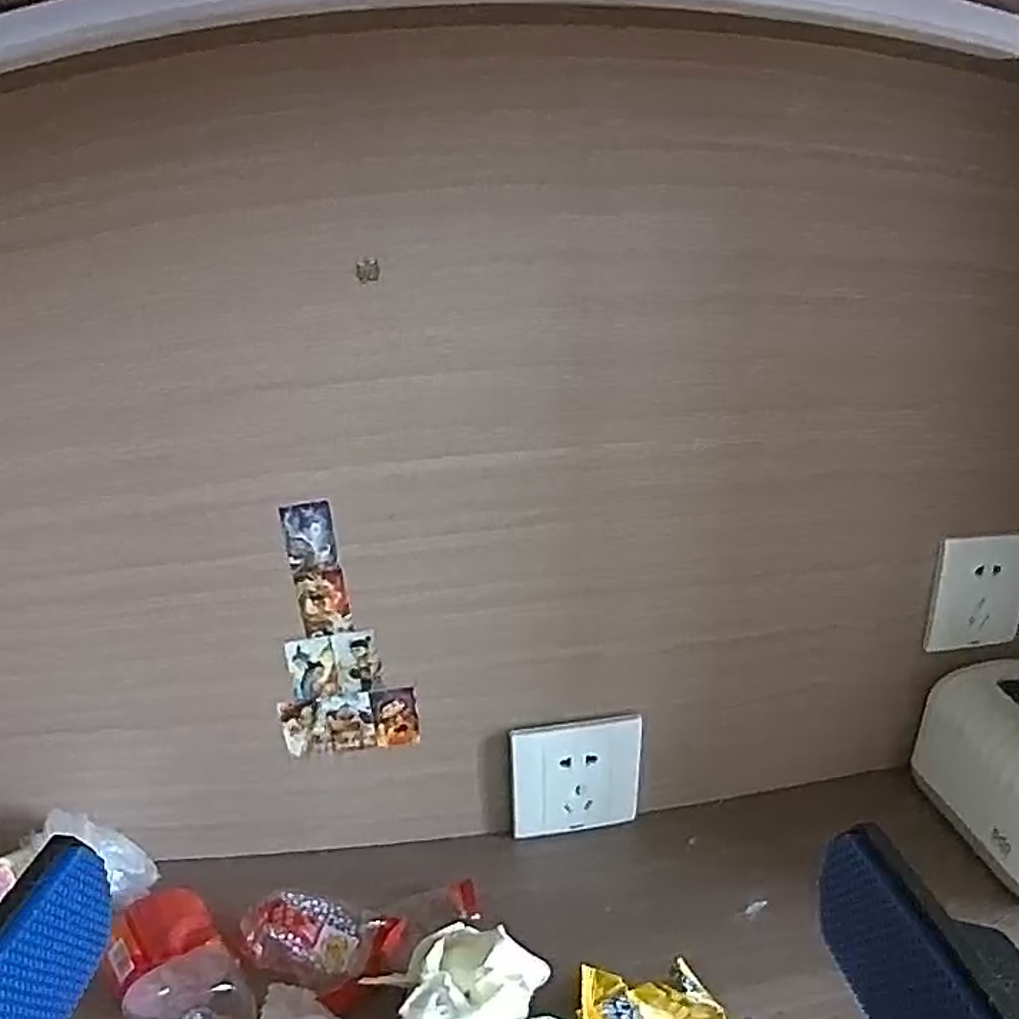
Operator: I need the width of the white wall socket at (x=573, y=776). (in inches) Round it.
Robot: ~3 in
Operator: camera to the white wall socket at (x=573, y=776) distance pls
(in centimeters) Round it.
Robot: ~56 cm
